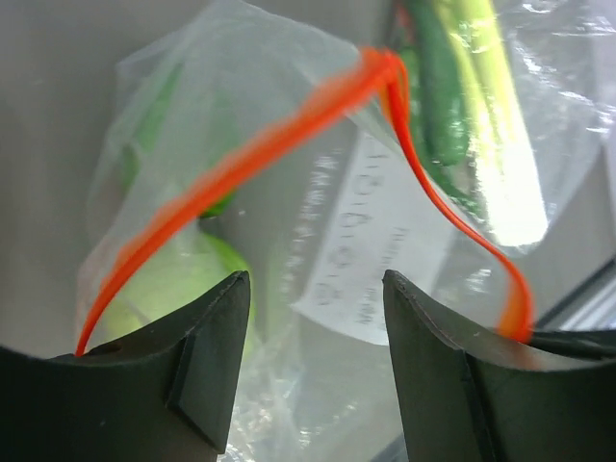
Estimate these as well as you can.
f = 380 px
What's the range from the camera to the spot at pixel (155, 128), in cm? Leave out the unit.
26.8
Identify the one closer to the camera: the spot at pixel (89, 203) or the spot at pixel (413, 420).
spot at pixel (413, 420)
checking depth order, the spot at pixel (513, 243) or the spot at pixel (233, 132) nearer the camera?
spot at pixel (233, 132)
Could you check which is nearer to the camera, the spot at pixel (160, 182) or the spot at pixel (369, 196)?
spot at pixel (160, 182)
